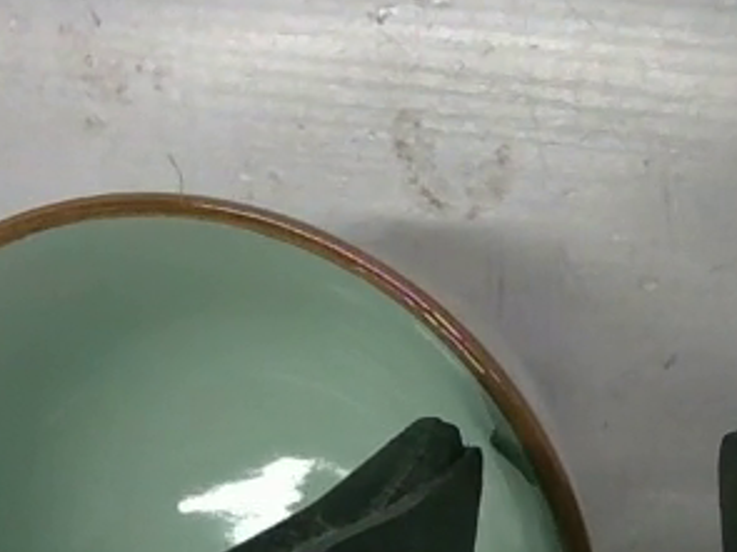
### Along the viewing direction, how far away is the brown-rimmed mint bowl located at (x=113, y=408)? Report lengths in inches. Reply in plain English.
The z-distance from the camera to the brown-rimmed mint bowl located at (x=113, y=408) is 7.2 in.

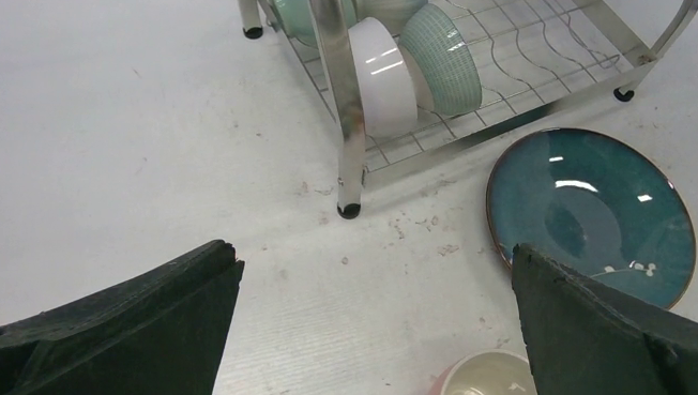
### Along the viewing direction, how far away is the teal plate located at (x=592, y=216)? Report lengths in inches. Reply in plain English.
The z-distance from the camera to the teal plate located at (x=592, y=216) is 18.1 in.

